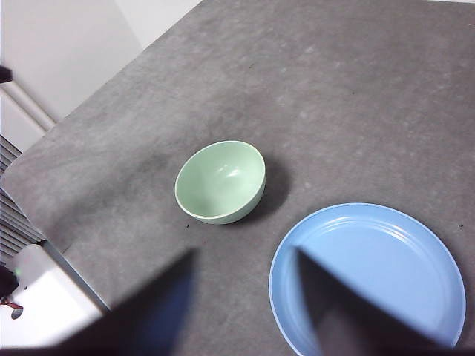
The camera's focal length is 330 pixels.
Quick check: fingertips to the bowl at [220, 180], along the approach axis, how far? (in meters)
0.375 meters
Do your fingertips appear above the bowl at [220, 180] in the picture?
no
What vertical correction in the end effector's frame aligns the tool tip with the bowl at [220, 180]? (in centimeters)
12.0 centimeters down
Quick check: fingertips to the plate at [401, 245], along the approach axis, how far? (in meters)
0.237 meters
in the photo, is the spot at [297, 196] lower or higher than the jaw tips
higher
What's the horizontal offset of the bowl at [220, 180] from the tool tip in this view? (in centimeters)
3.5 centimeters to the left
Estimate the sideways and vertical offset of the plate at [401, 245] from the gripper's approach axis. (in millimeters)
186 millimeters to the right; 148 millimeters down
